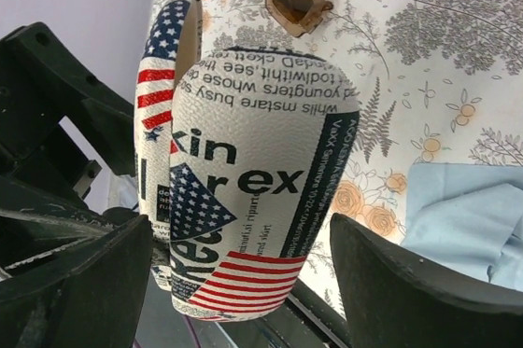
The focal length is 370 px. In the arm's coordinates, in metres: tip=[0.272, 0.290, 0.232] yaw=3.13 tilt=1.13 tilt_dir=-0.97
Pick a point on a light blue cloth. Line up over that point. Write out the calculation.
Light blue cloth: at (471, 214)
Going straight down, the gripper lands at: (453, 192)
Gap right in the picture: about 0.017 m
Gap up in the picture: about -0.014 m
Picture right, in the arm's axes = (cos(yaw), sin(yaw)) = (cos(3.13), sin(3.13)) = (-1.000, 0.012)
Picture up, in the arm's axes = (-sin(yaw), cos(yaw)) = (-0.012, -1.000)
Move = gap right * picture right + gap up * picture up = 0.017 * (-1.000, 0.012) + (-0.014) * (-0.012, -1.000) = (-0.017, 0.014) m
New position = tip + move = (0.272, 0.290) + (-0.017, 0.014) = (0.255, 0.304) m
Distance to move = sqrt((-0.017)^2 + 0.014^2) = 0.022 m
Lined up to begin with (within 0.02 m)? 0.022 >= 0.02, so no
